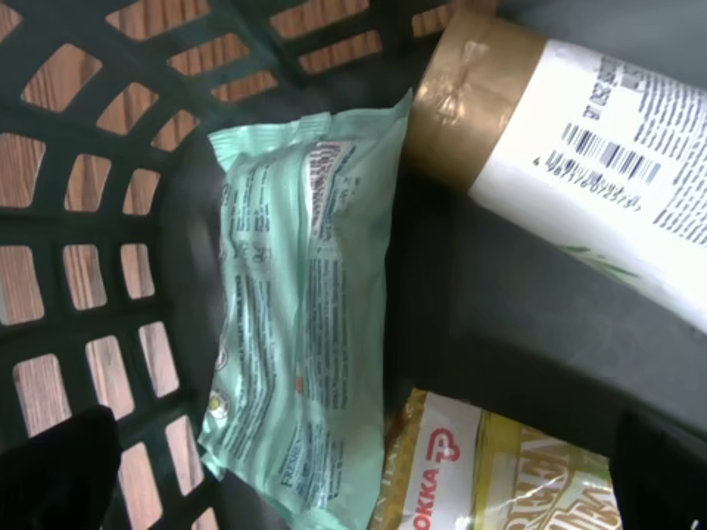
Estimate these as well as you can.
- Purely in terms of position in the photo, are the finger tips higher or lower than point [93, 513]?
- higher
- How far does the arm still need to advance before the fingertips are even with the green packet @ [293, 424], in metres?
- about 0.041 metres
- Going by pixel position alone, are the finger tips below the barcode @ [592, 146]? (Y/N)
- Y
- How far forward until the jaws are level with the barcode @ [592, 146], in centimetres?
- about 5.2 centimetres
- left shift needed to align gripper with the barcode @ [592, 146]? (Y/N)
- N
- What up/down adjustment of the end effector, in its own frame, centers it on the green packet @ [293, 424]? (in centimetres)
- 3.7 centimetres down
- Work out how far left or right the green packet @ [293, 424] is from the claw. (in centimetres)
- 1.9 centimetres left
